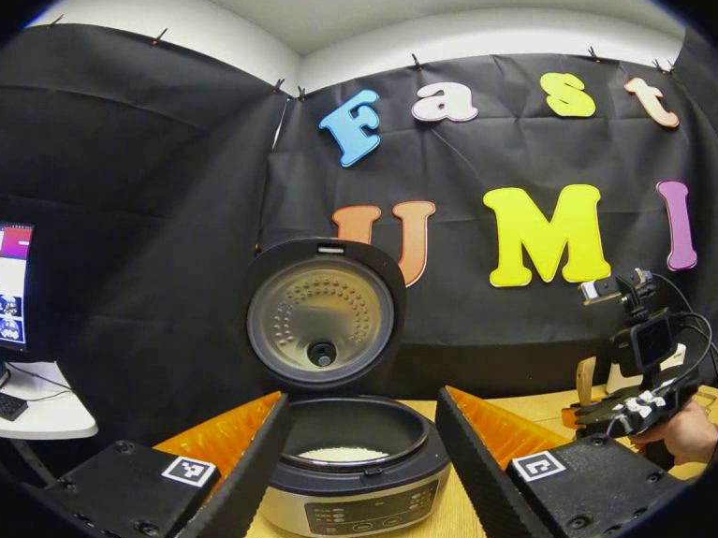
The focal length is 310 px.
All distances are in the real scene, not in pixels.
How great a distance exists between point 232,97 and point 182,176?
1.444 ft

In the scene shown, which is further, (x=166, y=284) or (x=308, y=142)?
(x=308, y=142)

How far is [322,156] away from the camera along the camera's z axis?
1.052m

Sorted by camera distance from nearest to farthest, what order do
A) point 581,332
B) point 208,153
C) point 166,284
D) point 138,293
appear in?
1. point 581,332
2. point 138,293
3. point 166,284
4. point 208,153

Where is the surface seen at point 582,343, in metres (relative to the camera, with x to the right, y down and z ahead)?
(0.578, 0.221, 0.586)

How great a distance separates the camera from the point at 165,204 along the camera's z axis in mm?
753

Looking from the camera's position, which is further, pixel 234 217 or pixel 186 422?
pixel 234 217

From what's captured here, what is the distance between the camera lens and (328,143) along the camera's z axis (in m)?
1.052

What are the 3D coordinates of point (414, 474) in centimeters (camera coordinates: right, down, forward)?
(4.6, 20.2, 19.5)

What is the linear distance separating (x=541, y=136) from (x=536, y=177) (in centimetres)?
17.0

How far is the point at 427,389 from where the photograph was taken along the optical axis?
0.751 meters

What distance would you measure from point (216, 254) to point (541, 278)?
977 millimetres

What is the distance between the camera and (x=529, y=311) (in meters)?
0.663

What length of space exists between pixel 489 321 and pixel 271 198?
87.4 centimetres

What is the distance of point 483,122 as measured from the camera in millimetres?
781

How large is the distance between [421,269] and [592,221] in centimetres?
51.2

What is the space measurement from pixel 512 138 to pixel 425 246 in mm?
478

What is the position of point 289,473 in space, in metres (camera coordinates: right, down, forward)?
(-0.064, 0.211, 0.203)

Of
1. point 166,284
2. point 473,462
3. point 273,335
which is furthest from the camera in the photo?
point 166,284

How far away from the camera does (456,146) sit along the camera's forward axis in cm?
81.9

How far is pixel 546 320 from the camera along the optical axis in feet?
2.098

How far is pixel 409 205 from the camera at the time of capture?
86.9cm
